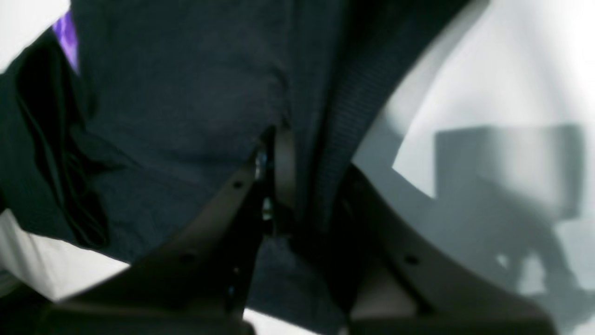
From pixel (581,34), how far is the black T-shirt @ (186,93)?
It's about 16.9 centimetres.
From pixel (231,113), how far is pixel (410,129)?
It's about 9.1 centimetres.
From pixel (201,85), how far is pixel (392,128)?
It's about 10.5 centimetres.
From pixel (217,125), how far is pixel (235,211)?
It's about 8.7 centimetres.
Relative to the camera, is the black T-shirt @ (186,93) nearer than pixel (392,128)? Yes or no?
no
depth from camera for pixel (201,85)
I'd estimate 14.4 centimetres.
